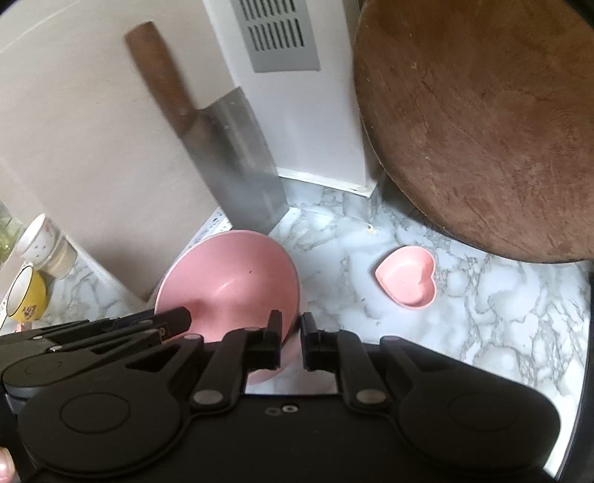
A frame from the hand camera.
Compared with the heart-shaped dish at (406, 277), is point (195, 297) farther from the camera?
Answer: Nope.
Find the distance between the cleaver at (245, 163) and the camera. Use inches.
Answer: 12.1
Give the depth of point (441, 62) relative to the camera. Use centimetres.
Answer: 14.3
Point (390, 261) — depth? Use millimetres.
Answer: 296
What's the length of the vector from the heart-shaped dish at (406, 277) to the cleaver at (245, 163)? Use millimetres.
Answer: 227
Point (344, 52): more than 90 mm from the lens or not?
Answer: Yep.
